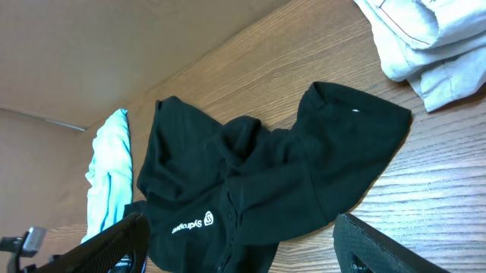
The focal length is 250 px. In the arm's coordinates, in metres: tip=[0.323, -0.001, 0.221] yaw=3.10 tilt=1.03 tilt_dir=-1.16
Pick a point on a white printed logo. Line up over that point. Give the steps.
White printed logo: pixel (196, 224)
Where the gripper would land: (367, 245)
Offset right in the image ~ -0.256 m
Offset up in the image ~ 0.035 m
Image right, in the arm's axes = (cos(yaw), sin(yaw)) = (cos(3.10), sin(3.10)) = (-0.999, 0.042)
Image up, in the arm's axes = (-sin(yaw), cos(yaw)) = (-0.042, -0.999)
Move = offset right * image right + offset up * image up = -0.256 * (-0.999, 0.042) + 0.035 * (-0.042, -0.999) = (0.254, -0.046) m
Goal = tip + move = (0.323, -0.001) + (0.254, -0.046) = (0.577, -0.047) m
Distance to move = sqrt(0.254**2 + (-0.046)**2) = 0.258 m
Lined up to begin with (within 0.02 m)? 0.258 >= 0.02, so no
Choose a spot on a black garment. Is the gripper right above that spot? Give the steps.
Black garment: pixel (274, 180)
Where the gripper would land: (367, 245)
Offset right in the image ~ -0.081 m
Offset up in the image ~ 0.073 m
Image right, in the arm's axes = (cos(yaw), sin(yaw)) = (cos(3.10), sin(3.10)) = (-0.999, 0.042)
Image up, in the arm's axes = (-sin(yaw), cos(yaw)) = (-0.042, -0.999)
Move = offset right * image right + offset up * image up = -0.081 * (-0.999, 0.042) + 0.073 * (-0.042, -0.999) = (0.078, -0.076) m
Goal = tip + move = (0.323, -0.001) + (0.078, -0.076) = (0.401, -0.077) m
Distance to move = sqrt(0.078**2 + (-0.076)**2) = 0.109 m
Lined up (within 0.02 m)? 0.109 >= 0.02, so no
